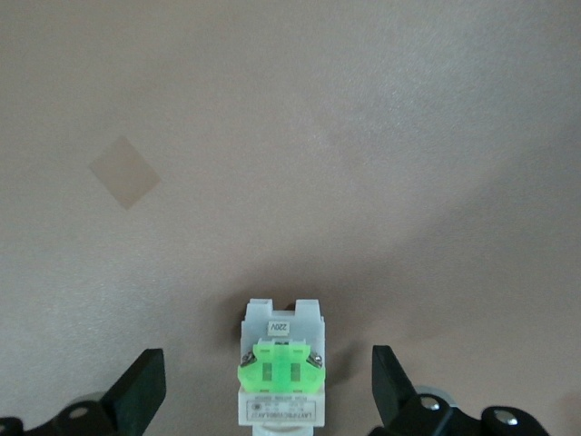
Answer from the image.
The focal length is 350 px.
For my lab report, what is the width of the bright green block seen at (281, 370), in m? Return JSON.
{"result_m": 0.020}
